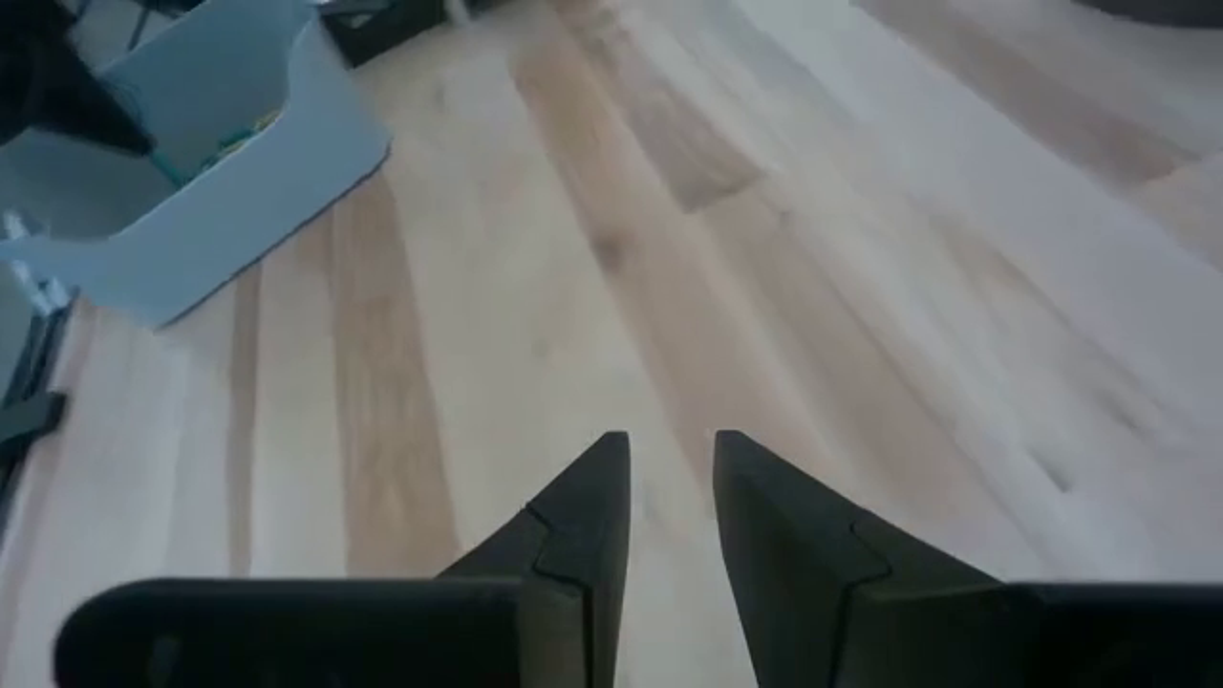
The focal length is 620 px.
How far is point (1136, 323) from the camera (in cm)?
19.1
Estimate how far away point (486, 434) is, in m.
0.244
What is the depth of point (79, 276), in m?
0.308
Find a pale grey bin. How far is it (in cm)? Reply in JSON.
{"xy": [146, 241], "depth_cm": 31.2}
